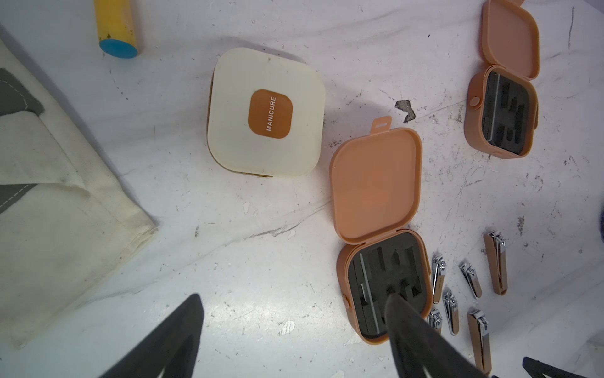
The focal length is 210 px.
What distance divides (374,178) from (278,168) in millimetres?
102

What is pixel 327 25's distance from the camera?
0.805 feet

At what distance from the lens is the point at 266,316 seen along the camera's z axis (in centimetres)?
22.3

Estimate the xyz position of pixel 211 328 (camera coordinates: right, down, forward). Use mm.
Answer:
(-85, 131, 209)

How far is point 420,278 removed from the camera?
0.26 meters

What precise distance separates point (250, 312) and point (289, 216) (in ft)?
0.33

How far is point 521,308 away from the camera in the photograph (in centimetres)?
32.5

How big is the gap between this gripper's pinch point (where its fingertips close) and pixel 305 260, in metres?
0.14

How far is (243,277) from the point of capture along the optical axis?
21.8cm

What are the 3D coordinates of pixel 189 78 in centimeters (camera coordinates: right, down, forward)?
(-10.6, -9.8, 20.7)

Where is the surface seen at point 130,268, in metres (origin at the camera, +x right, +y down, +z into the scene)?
(-0.152, 0.069, 0.192)

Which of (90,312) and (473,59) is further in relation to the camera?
(473,59)

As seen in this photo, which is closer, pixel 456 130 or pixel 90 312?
pixel 90 312

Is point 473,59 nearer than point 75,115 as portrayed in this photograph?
No

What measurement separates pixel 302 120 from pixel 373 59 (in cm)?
13.3

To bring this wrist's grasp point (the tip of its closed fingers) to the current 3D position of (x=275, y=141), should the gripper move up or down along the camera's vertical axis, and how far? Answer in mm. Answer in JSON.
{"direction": "up", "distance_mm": 90}

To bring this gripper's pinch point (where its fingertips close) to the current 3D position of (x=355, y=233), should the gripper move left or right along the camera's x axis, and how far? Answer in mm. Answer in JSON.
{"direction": "right", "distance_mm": 63}

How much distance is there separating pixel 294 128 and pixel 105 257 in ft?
0.65

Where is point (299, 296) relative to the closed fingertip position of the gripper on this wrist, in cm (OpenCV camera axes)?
(0.2, 6.2, 13.8)

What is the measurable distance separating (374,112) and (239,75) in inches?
6.36

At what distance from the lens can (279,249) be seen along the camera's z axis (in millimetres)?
227

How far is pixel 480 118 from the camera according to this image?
0.28 m

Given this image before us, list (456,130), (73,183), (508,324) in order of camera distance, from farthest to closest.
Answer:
(508,324) → (456,130) → (73,183)

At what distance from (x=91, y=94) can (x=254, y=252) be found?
198 millimetres

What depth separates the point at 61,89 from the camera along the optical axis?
18.1cm

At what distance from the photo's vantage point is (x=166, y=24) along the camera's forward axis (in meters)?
0.20

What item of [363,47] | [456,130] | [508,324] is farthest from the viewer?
[508,324]
